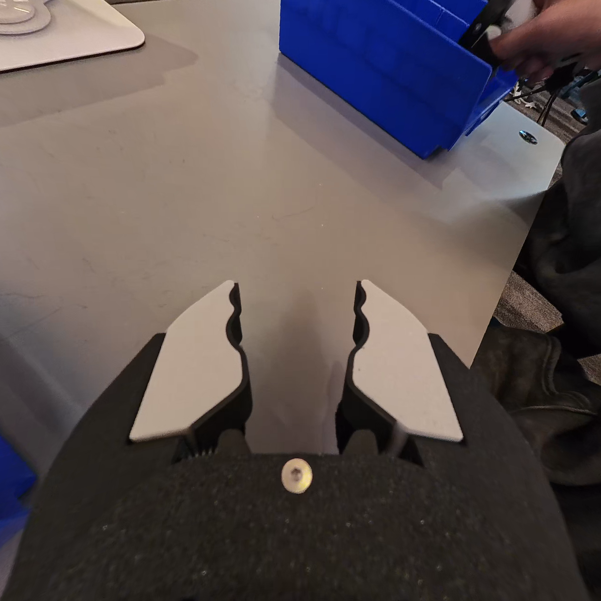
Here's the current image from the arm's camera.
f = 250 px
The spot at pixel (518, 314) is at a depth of 127.1 cm.
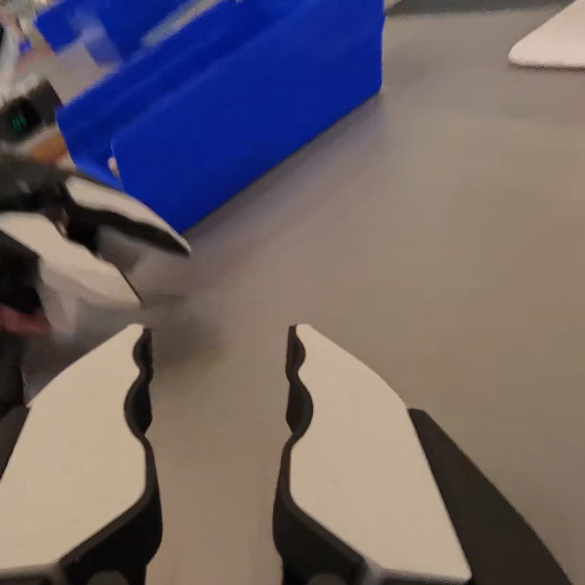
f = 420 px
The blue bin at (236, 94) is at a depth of 37.1 cm.
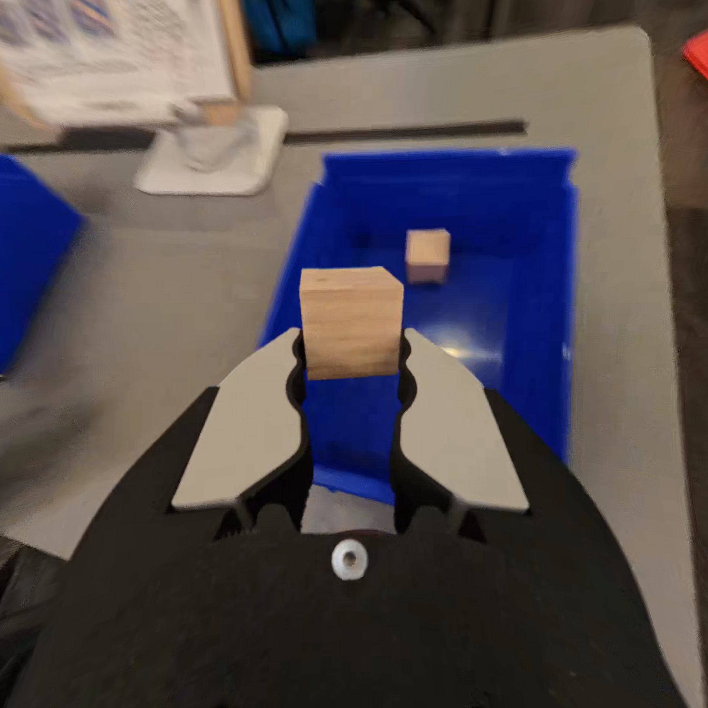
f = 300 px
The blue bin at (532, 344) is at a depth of 23.3 cm.
